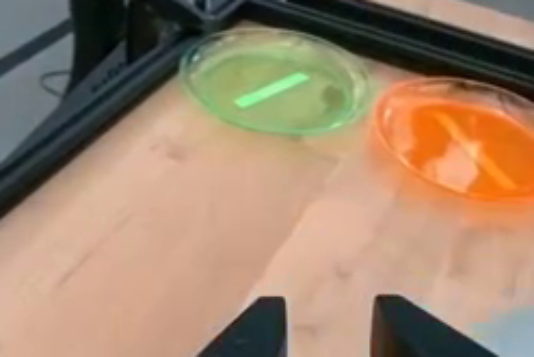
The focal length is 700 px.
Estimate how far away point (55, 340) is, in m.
0.366
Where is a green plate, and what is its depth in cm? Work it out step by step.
Position in the image: (279, 83)
Endpoints: (184, 81), (366, 81)
Span in the image = 366 - 184 = 182 px
Actual span ≈ 15.1 cm
Depth = focal length × actual span / span in the image = 700 × 15.1 / 182 = 58.1 cm
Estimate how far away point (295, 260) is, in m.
0.429
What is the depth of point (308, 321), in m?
0.394
